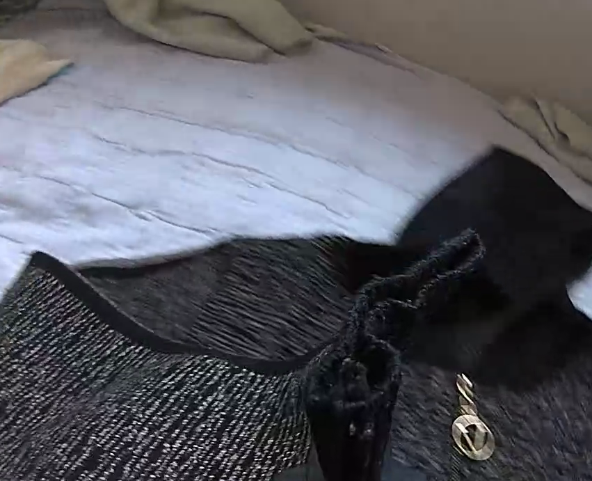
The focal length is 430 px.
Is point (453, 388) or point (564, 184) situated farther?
point (564, 184)

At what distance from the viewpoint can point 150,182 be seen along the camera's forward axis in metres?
0.353

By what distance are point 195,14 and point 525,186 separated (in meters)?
0.531

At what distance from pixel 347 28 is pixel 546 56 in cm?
35.1

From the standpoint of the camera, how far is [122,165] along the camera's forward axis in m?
0.363

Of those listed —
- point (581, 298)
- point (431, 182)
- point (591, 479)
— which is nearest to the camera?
point (591, 479)

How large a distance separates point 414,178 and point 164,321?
0.975ft

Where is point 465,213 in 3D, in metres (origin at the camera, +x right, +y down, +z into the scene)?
(0.148, -0.028, 0.360)

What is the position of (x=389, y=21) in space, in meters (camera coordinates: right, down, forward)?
(0.148, -0.393, 0.670)

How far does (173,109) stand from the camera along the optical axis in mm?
440

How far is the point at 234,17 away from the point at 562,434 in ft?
2.160

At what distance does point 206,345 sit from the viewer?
0.784ft

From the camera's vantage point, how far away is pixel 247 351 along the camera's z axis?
0.796 feet

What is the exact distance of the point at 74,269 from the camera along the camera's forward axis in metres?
0.271

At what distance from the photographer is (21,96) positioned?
438 millimetres

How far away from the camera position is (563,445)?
227 millimetres

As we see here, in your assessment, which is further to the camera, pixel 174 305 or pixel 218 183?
pixel 218 183

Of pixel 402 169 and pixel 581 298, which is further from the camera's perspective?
pixel 402 169

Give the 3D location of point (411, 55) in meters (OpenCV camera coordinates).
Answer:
(0.193, -0.341, 0.699)

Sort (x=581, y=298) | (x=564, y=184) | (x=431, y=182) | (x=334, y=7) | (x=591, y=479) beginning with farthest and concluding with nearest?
(x=334, y=7)
(x=564, y=184)
(x=431, y=182)
(x=581, y=298)
(x=591, y=479)

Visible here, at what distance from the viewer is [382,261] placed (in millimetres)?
291

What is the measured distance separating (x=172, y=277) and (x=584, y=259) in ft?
1.323

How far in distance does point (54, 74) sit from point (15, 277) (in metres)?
0.364
